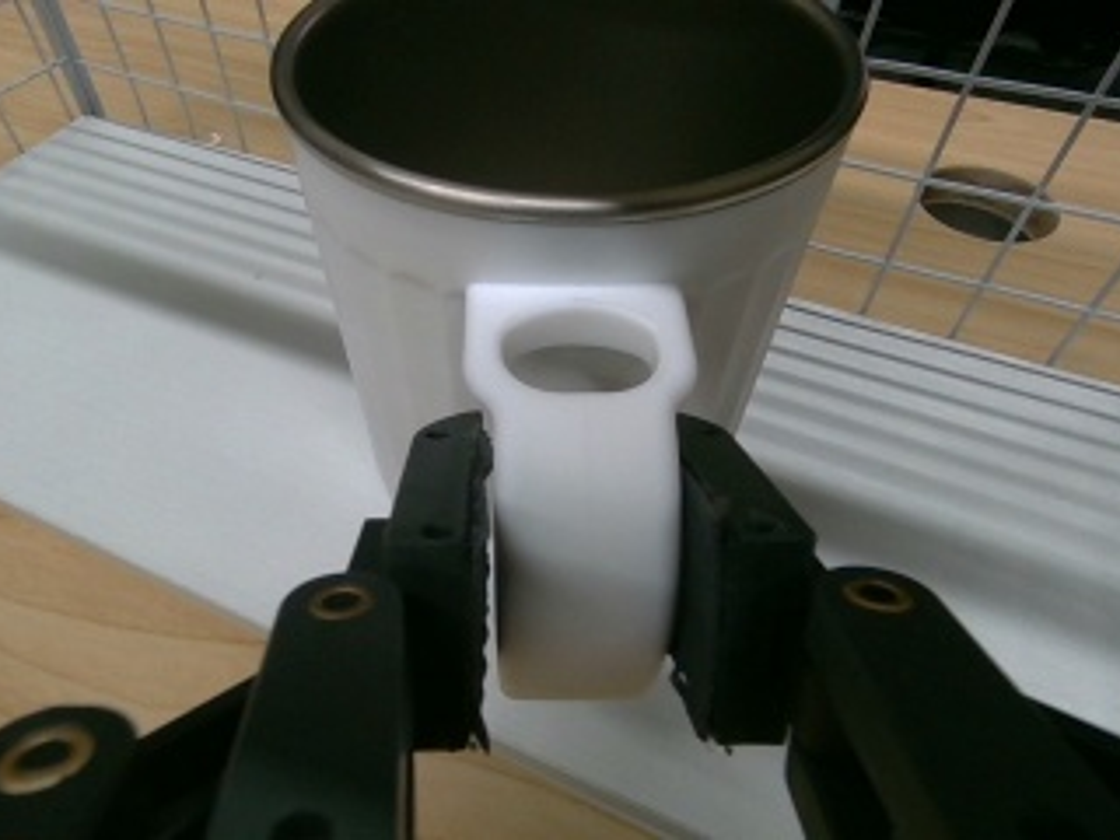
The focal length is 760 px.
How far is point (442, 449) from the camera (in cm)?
8.1
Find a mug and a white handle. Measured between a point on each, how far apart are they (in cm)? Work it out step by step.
Mug: at (495, 295), depth ≈ 8.3 cm
White handle: at (579, 351), depth ≈ 8.8 cm
Difference across the image ≈ 1.1 cm
Depth difference = 8.8 - 8.3 = 0.5 cm
Straight-line distance = sqrt(difference across the image^2 + depth difference^2) = sqrt(1.1^2 + 0.5^2) = 1.2 cm
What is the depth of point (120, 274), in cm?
24.0
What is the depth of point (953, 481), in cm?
18.4
